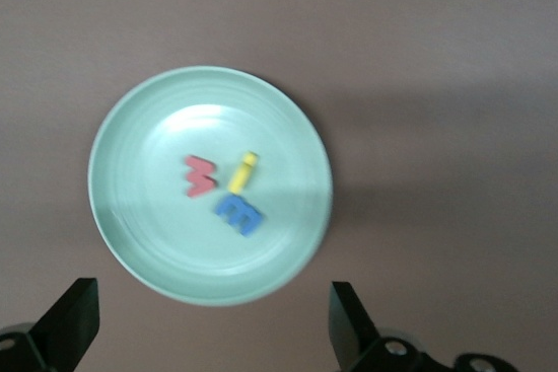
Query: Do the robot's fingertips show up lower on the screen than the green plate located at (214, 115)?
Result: Yes.
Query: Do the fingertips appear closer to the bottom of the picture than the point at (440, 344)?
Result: No.
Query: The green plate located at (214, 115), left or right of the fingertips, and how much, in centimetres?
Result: Left by 1.1 cm.
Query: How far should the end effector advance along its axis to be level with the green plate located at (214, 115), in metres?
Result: Approx. 0.174 m.
